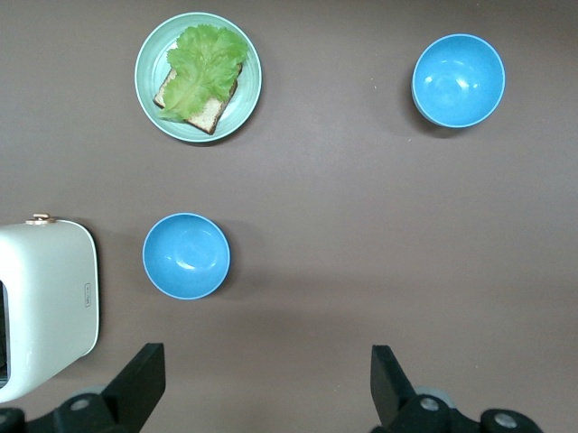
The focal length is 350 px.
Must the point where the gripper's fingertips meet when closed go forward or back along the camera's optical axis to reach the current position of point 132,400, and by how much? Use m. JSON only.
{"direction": "back", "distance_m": 0.045}

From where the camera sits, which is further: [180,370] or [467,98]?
[180,370]

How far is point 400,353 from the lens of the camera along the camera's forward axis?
591mm

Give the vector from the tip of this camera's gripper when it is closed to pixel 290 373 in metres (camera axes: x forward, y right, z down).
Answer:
(0.435, 0.008, 0.202)

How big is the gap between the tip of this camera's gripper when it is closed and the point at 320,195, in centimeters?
42.8

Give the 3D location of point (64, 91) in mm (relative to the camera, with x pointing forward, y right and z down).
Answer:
(574, -376, -214)

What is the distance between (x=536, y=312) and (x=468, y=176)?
257 millimetres

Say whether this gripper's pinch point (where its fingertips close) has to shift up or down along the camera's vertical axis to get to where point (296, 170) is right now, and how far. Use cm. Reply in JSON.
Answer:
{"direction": "up", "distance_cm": 14.3}

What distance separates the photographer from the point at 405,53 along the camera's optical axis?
55.6cm

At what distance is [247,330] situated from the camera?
1.954 ft

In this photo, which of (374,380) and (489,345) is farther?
(489,345)

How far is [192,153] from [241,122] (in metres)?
0.10

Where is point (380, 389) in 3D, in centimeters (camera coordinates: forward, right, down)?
(13.1, 3.4, 6.4)

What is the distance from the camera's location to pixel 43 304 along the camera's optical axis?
1.523ft

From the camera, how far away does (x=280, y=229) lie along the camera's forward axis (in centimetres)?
58.2

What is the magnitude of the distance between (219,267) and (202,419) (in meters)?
0.28

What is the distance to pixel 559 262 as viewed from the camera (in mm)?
573

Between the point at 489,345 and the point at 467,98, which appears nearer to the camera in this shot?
the point at 467,98

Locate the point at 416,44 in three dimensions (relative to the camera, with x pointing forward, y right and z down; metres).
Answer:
(0.555, 0.200, -0.281)

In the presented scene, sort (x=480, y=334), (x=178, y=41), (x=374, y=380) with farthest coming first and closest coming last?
(x=480, y=334) → (x=178, y=41) → (x=374, y=380)

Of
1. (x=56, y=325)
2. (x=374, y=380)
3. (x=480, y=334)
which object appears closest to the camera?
(x=374, y=380)

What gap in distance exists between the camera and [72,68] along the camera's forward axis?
22.49 inches

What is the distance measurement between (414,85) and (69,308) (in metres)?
0.61

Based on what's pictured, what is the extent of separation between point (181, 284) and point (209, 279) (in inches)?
1.87

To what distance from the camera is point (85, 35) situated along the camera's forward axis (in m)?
0.57

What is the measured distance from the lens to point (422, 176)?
1.869ft

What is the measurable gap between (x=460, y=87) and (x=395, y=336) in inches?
16.45
